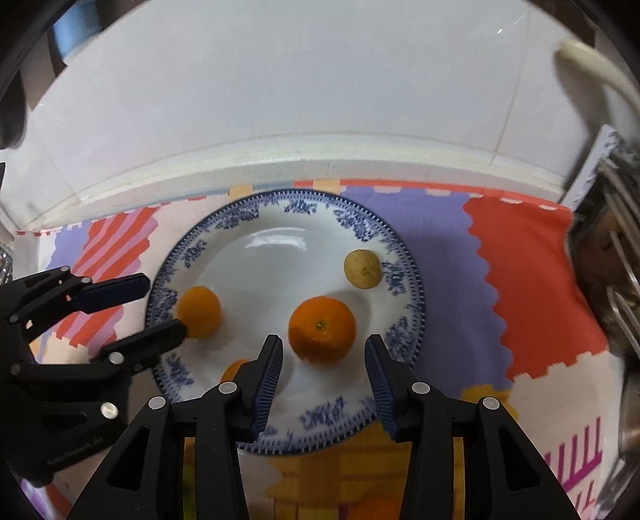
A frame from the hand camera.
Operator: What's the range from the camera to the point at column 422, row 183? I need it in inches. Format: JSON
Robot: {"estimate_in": 8.6}
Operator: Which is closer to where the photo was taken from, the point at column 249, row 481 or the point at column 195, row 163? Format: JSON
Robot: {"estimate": "point at column 249, row 481"}
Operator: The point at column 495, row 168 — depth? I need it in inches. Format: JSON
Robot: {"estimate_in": 7.8}
